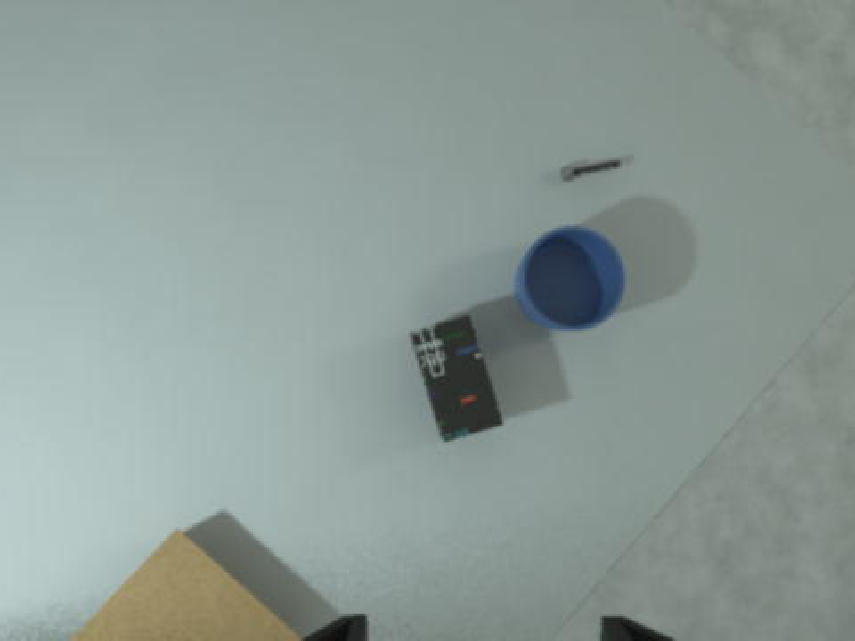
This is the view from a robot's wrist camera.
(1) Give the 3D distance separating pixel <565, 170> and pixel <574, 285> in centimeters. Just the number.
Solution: 8.3
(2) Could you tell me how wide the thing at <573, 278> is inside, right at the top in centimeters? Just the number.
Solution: 6.4
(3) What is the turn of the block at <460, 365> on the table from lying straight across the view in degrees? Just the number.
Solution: 73
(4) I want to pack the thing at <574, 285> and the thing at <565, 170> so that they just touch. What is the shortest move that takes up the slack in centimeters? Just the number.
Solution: 4.2
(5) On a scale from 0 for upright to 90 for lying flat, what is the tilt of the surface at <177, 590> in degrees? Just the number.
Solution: 61
